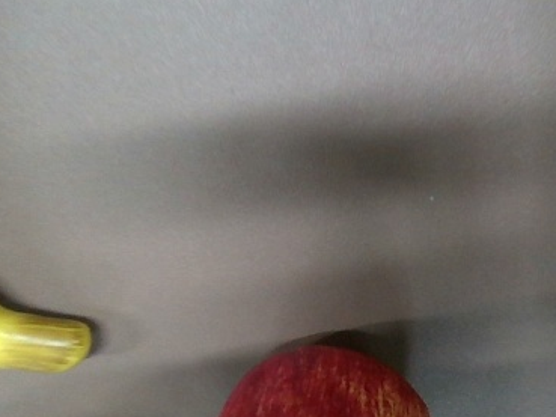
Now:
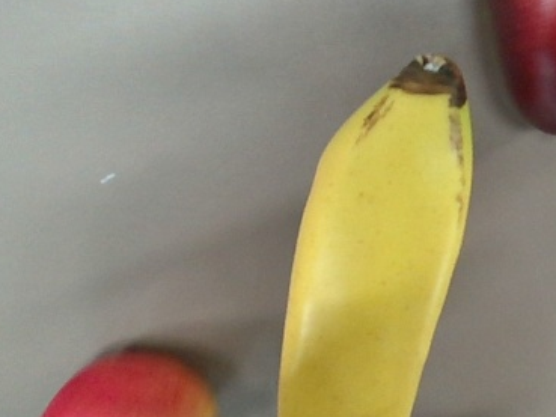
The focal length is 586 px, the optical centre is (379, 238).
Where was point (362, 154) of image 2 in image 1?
out of view
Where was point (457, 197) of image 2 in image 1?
moved
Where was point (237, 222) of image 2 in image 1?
out of view
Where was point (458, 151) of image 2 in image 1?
moved
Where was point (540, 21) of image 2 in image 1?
out of view
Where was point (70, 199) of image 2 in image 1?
out of view
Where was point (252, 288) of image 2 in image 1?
out of view
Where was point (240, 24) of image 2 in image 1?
out of view
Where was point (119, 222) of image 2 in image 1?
out of view
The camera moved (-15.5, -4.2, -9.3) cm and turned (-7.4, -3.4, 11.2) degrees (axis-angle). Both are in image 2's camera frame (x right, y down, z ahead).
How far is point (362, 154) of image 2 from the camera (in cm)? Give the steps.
In image 1: out of view, so can't triangulate
Depth ≈ 11.8 cm
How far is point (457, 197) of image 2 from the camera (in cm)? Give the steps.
In image 1: it moved, so can't triangulate
Depth ≈ 12.2 cm
